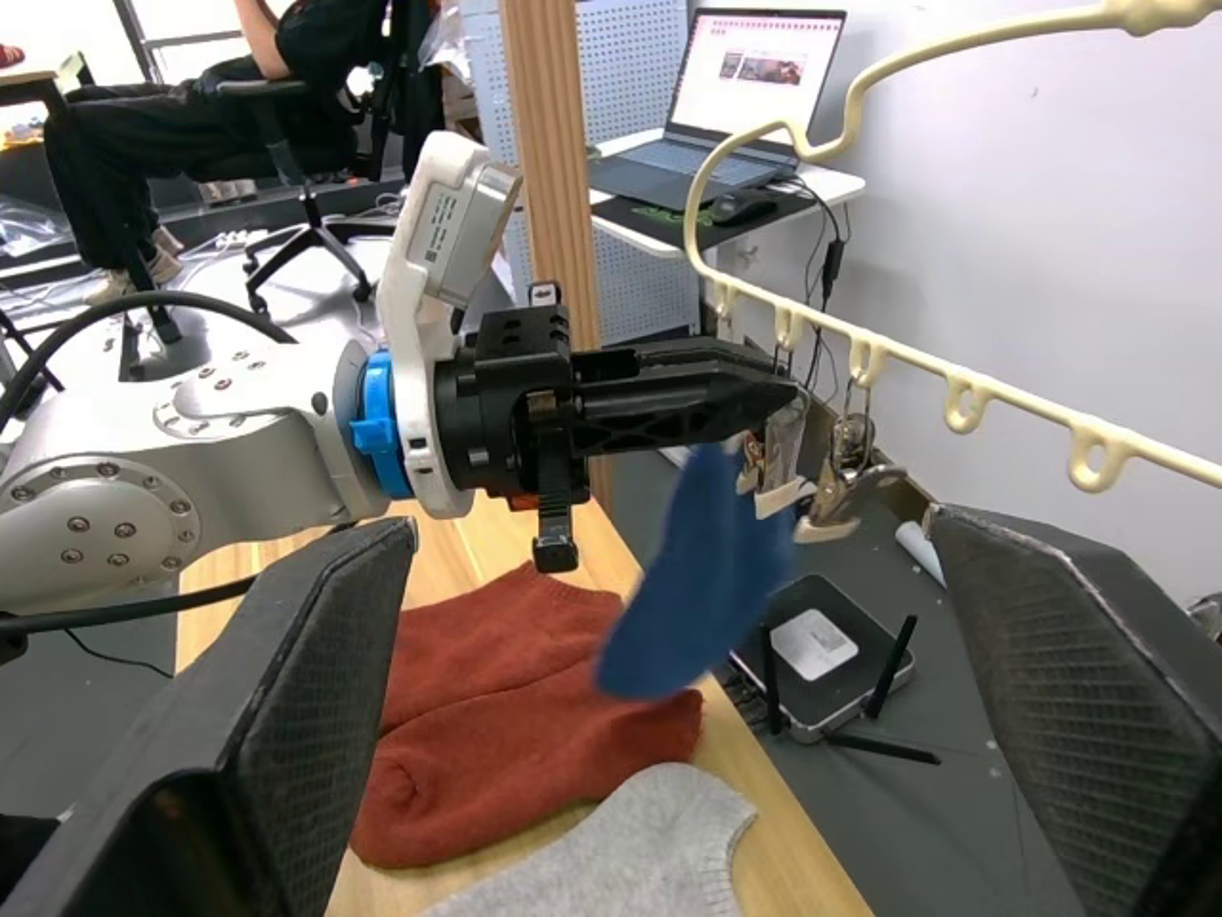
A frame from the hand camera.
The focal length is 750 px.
From this photo, how wide is the small white box? Report lengths in millimeters. A rough figure will do. Tell me briefly. Answer: For the small white box, the width is 97 millimeters.
Report the depth value at the small white box. Report lengths in millimeters. A rough figure will do. Tell me briefly. Answer: From the lens, the small white box is about 1123 millimeters away.
Measure the small white box to the laptop, straight line. Report lengths in millimeters. A rough figure will do. Tell me briefly. Answer: The small white box and the laptop sit about 939 millimeters from each other.
